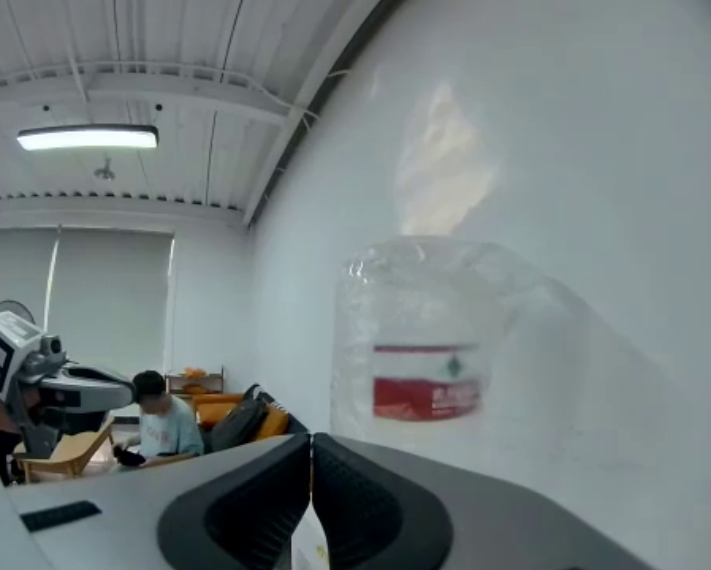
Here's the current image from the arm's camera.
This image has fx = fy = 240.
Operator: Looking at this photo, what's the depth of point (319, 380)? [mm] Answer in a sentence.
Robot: The depth is 1051 millimeters.
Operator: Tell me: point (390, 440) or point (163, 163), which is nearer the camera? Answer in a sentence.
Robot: Point (390, 440) is nearer.
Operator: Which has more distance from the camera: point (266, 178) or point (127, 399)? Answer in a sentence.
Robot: Point (266, 178) is the farther one.
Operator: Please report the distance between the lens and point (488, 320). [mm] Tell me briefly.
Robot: Depth: 307 millimeters.
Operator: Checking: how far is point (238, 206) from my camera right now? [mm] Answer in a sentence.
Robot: It's 2762 millimeters away.
